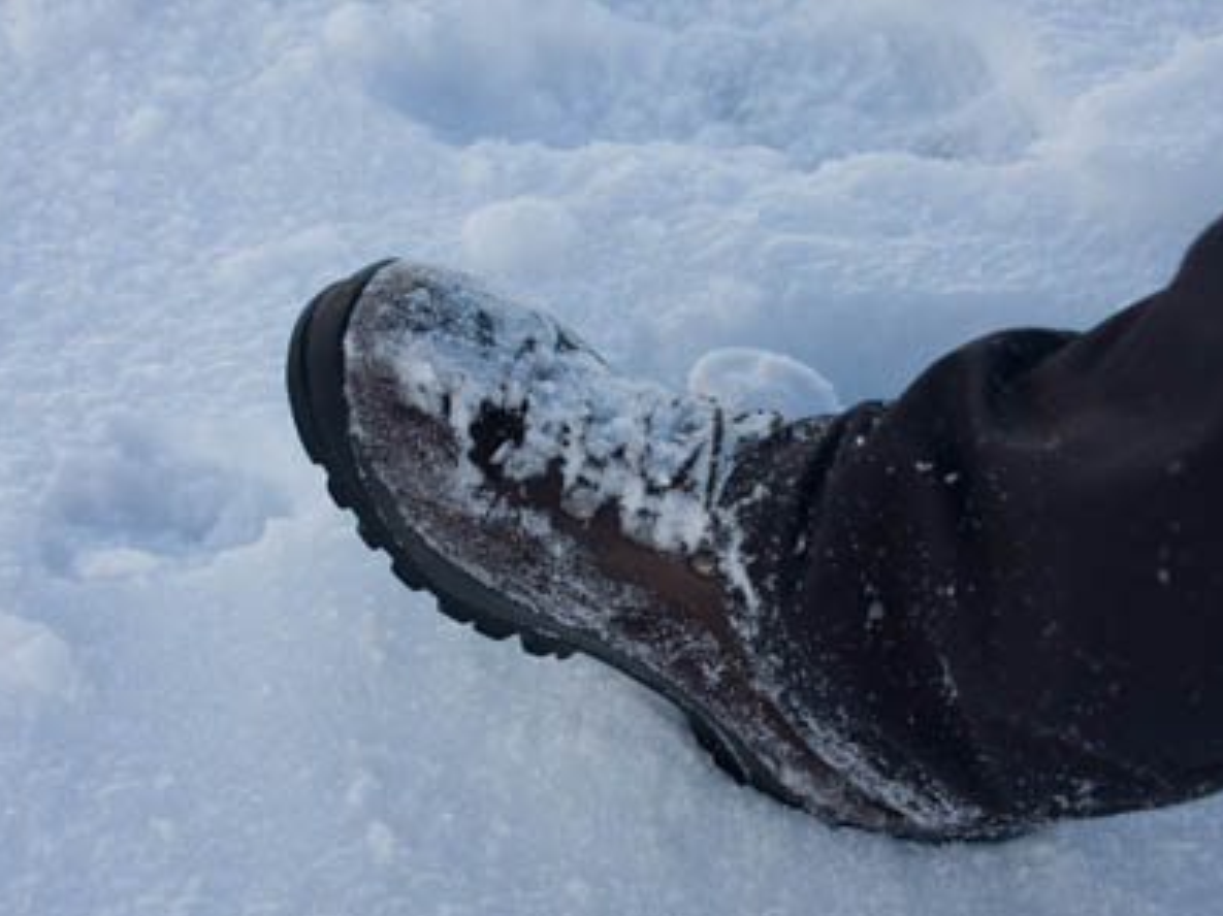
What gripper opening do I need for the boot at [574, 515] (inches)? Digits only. 4.1
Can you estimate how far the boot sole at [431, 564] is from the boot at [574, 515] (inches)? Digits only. 2.3
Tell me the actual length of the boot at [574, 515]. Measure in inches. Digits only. 11.3
